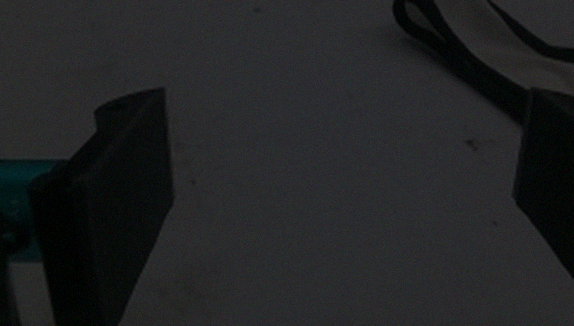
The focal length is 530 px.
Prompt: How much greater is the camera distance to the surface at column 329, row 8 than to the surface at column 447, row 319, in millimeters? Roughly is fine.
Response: 163

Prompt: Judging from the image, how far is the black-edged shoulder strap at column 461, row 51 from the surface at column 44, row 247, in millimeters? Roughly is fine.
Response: 232

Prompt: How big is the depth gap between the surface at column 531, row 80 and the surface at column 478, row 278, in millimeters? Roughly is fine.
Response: 93

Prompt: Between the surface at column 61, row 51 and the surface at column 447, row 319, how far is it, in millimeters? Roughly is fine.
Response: 217

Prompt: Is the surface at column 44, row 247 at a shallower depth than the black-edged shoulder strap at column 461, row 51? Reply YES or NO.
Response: YES

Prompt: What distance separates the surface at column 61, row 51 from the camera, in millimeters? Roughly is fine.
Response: 260

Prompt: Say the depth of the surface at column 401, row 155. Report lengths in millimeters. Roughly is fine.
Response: 207

